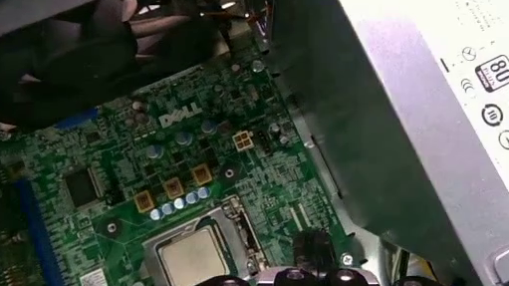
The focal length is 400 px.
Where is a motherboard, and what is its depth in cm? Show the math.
Pixel: (181, 183)
Endpoints: (35, 249), (302, 143)
Size in pixels = √((302 - 35)² + (249 - 143)²) = 287 px
Physical size ≈ 15.9 cm
Depth = focal length · physical size / size in pixels = 400 · 15.9 / 287 = 22.2 cm
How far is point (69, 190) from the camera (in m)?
0.227
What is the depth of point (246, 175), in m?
0.238
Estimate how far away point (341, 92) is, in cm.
15.4
